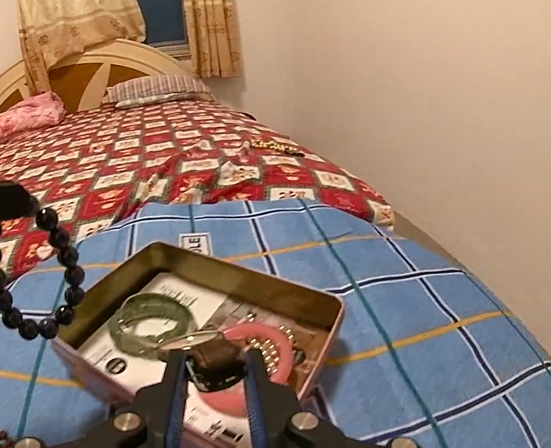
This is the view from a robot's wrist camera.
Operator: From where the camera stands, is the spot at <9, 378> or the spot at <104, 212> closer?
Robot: The spot at <9, 378> is closer to the camera.
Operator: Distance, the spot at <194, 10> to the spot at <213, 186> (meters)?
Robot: Just about 1.977 m.
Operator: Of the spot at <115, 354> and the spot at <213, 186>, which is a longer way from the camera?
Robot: Looks like the spot at <213, 186>.
